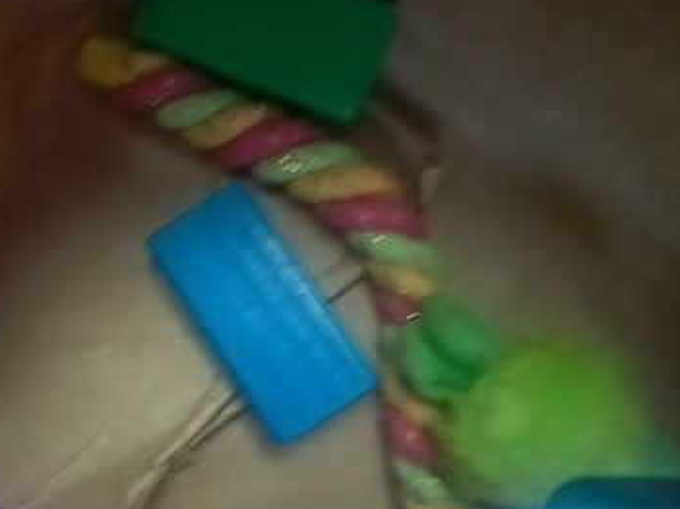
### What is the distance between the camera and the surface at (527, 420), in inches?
5.4

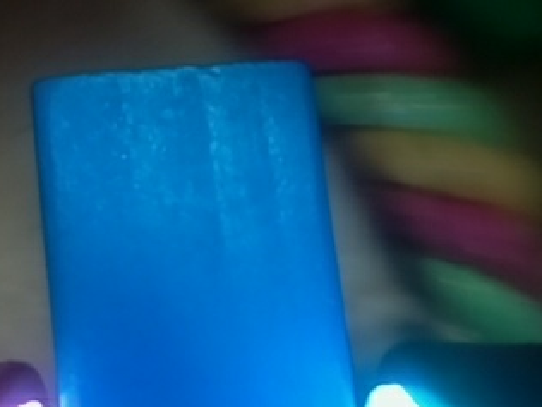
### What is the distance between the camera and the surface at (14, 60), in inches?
3.8

